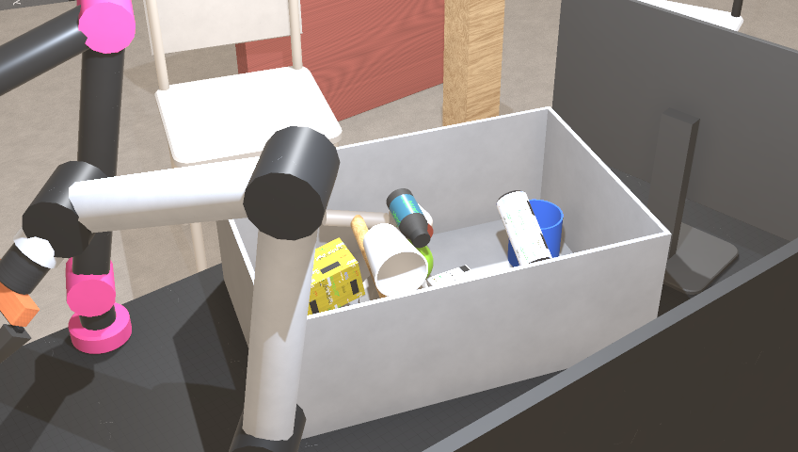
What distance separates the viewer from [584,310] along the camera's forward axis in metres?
1.59

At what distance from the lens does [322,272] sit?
5.278ft

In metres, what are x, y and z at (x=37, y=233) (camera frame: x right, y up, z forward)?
(-0.439, -0.009, 1.300)

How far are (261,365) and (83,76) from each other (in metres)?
0.50

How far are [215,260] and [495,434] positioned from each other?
202.4 cm

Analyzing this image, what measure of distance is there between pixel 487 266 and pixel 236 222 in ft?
1.43

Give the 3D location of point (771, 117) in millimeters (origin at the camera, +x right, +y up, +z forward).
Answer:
(565, 165, 1625)

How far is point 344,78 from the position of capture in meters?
3.65

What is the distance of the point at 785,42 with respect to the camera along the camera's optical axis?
13.742 feet

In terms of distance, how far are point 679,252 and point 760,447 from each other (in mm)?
365

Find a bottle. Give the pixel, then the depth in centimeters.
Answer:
(408, 217), 168.5 centimeters

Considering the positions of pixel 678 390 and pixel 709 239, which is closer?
pixel 678 390

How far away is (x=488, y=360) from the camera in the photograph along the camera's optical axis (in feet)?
5.18

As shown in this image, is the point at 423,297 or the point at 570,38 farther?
the point at 570,38

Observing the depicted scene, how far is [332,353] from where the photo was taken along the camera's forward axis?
4.807 feet

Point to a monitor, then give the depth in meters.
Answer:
(684,121), 1.705 meters

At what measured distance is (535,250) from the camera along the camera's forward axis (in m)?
1.71

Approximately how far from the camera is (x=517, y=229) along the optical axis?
68.30 inches

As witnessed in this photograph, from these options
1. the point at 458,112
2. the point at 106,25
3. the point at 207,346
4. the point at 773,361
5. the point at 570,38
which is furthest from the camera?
the point at 458,112
